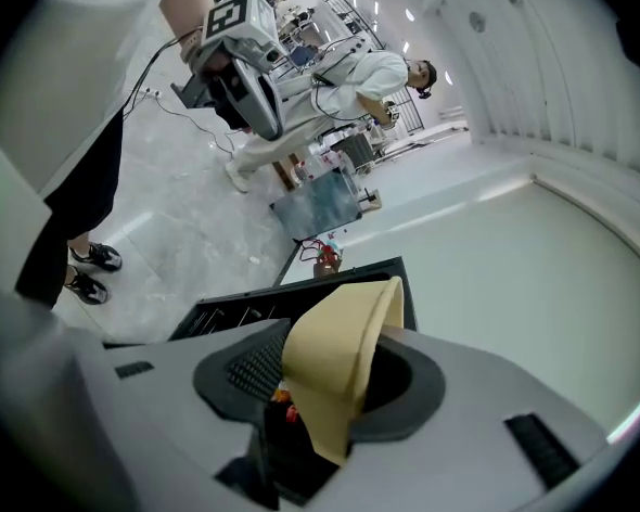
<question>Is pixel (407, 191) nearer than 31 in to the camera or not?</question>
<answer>No</answer>
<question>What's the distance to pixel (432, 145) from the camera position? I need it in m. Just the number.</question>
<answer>2.342</answer>
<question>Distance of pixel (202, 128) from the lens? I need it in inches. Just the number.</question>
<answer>39.4</answer>
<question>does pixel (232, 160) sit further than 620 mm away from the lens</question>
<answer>Yes</answer>
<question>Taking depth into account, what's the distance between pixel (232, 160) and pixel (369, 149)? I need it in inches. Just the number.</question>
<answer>79.3</answer>
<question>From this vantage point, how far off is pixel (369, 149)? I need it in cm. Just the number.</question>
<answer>218.5</answer>
